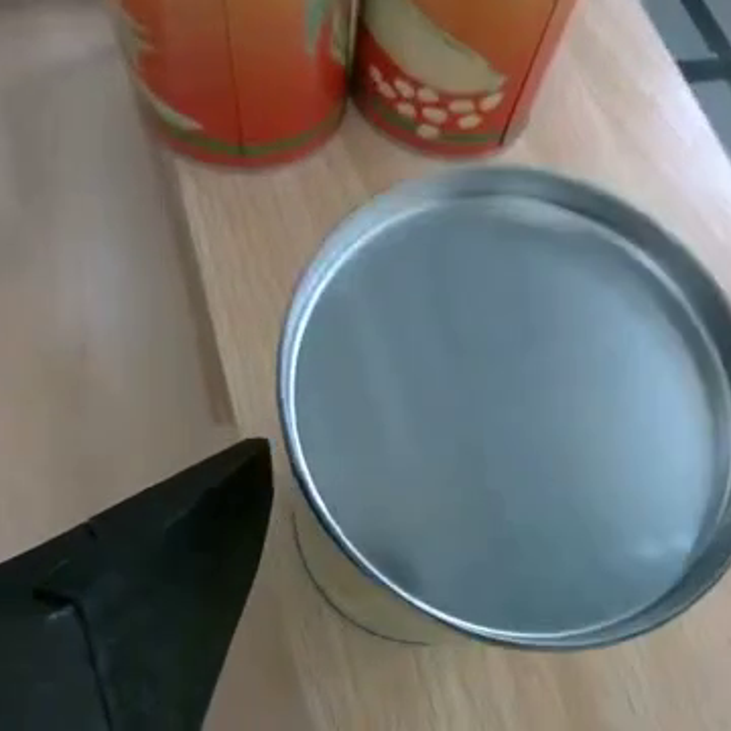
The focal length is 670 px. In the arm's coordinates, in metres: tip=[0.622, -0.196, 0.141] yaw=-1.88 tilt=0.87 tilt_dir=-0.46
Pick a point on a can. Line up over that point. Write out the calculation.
Can: at (520, 396)
Spot straight below the gripper: (516, 476)
Offset right in the picture ~ -0.003 m
Offset up in the picture ~ 0.006 m
Picture right, in the arm's axes = (cos(yaw), sin(yaw)) = (cos(-1.88), sin(-1.88)) = (-0.304, -0.953)
Picture up, in the arm's axes = (-sin(yaw), cos(yaw)) = (0.953, -0.304)
Move = offset right * picture right + offset up * picture up = -0.003 * (-0.304, -0.953) + 0.006 * (0.953, -0.304) = (0.007, 0.001) m
New position = tip + move = (0.622, -0.196) + (0.007, 0.001) = (0.629, -0.195) m
Length of the move = sqrt(0.007**2 + 0.001**2) = 0.007 m
Lined up before moving (within 0.02 m)? 0.007 < 0.02, so yes
